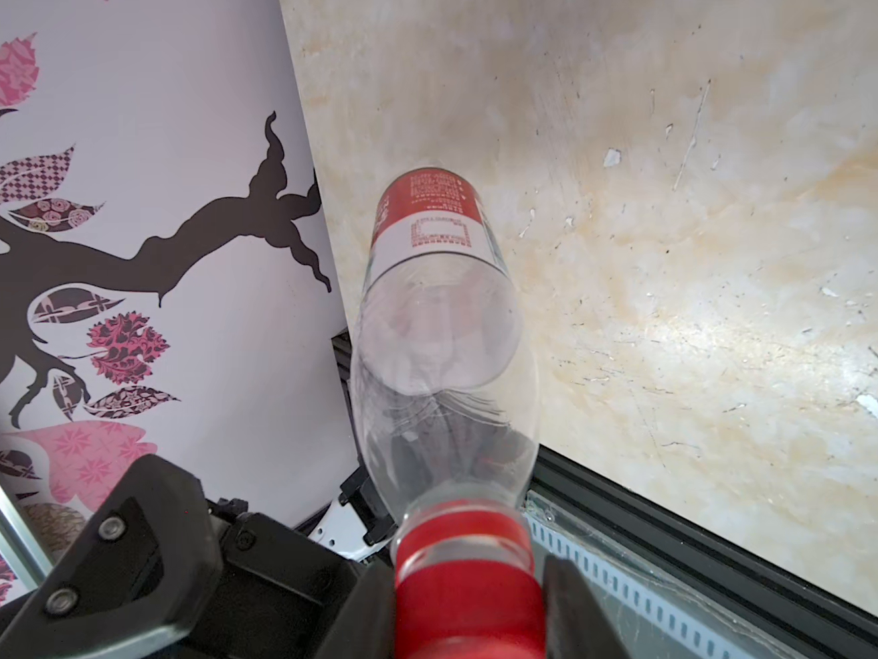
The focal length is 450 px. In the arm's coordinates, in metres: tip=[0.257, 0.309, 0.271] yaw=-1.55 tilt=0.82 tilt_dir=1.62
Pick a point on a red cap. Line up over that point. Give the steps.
Red cap: pixel (471, 609)
Going straight down, the gripper lands at: (469, 586)
Gap right in the image ~ 0.008 m
Gap up in the image ~ 0.011 m, after correcting for the viewing angle (in raw pixels, the point is below the landing spot)
Image right, in the arm's axes = (cos(yaw), sin(yaw)) = (cos(-1.55), sin(-1.55)) = (0.021, -1.000)
Image up, in the arm's axes = (-sin(yaw), cos(yaw)) = (1.000, 0.021)
Move = gap right * image right + gap up * image up = 0.008 * (0.021, -1.000) + 0.011 * (1.000, 0.021) = (0.011, -0.008) m
Target = tip + move = (0.257, 0.309) + (0.011, -0.008) = (0.268, 0.301) m
Distance to move = sqrt(0.011**2 + (-0.008)**2) = 0.014 m
Lined up before moving (within 0.02 m)? 0.014 < 0.02, so yes
